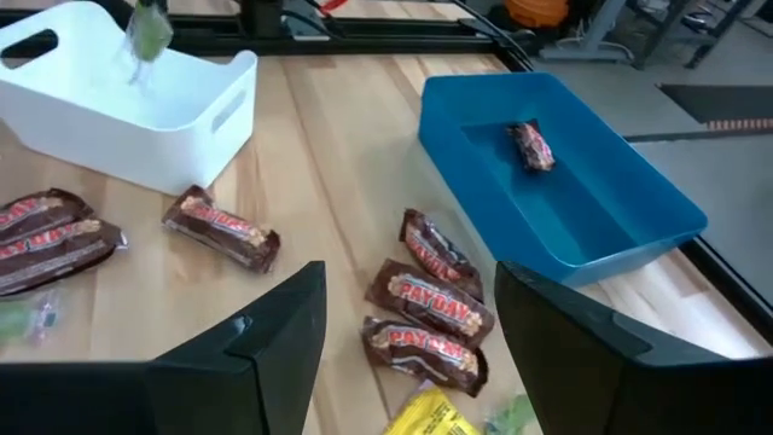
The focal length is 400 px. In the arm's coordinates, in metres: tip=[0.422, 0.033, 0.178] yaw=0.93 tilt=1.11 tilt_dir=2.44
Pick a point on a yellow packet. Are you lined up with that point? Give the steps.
Yellow packet: pixel (430, 417)
Going straight down, the gripper lands: below the image
Gap right in the image ≈ 0.042 m
Gap up in the image ≈ 0.017 m
Image right, in the arm's axes = (cos(yaw), sin(yaw)) = (cos(0.93), sin(0.93)) = (0.598, 0.802)
Image up, in the arm's axes = (-sin(yaw), cos(yaw)) = (-0.802, 0.598)
Move = gap right × image right + gap up × image up = 0.042 × (0.598, 0.802) + 0.017 × (-0.802, 0.598) = (0.011, 0.044) m
Goal = tip + move = (0.422, 0.033) + (0.011, 0.044) = (0.433, 0.077) m
Distance to move = √(0.011² + 0.044²) = 0.045 m
Lined up (within 0.02 m)? 0.045 ≥ 0.02, so no
